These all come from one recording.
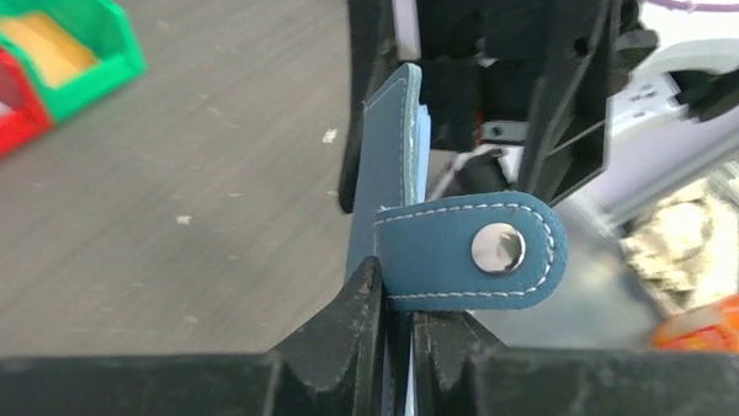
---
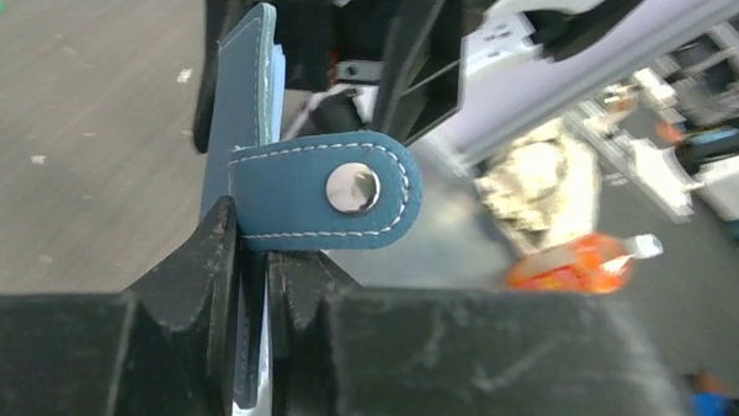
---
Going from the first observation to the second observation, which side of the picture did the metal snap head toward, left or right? left
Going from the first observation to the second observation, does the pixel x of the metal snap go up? no
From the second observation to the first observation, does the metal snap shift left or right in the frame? right
